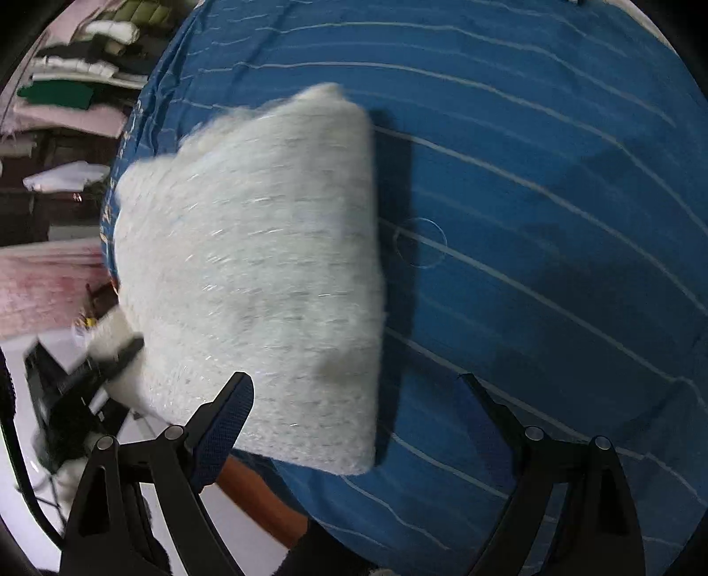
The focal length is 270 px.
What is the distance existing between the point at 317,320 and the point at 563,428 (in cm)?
19.2

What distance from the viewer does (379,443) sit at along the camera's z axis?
21.1cm

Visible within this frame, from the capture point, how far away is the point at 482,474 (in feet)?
0.55

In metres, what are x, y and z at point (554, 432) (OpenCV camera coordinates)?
(0.143, 0.092, 0.141)

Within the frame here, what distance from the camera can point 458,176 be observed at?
0.16 meters

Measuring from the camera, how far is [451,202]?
0.17 meters

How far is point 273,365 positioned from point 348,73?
262 millimetres

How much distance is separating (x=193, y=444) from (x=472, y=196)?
0.20m

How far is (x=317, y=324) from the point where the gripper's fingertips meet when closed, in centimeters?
5.2

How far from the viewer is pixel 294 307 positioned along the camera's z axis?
0.17 meters

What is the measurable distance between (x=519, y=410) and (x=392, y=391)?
9.8 cm

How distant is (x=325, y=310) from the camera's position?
16.6 centimetres

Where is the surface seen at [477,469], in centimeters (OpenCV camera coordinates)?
(9.6, 13.0, 17.1)

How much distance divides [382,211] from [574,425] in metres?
0.21

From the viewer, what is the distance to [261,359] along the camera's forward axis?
0.574 ft

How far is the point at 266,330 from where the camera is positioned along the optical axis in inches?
6.81

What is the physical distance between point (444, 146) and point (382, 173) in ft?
0.17

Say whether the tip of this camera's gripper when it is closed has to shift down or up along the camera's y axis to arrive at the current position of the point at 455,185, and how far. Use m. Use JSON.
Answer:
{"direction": "up", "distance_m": 0.117}

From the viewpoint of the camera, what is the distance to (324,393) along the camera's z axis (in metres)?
0.17

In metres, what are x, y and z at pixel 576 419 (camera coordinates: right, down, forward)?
(0.156, 0.081, 0.131)

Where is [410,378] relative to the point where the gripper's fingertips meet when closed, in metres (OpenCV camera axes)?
(0.039, 0.018, 0.064)
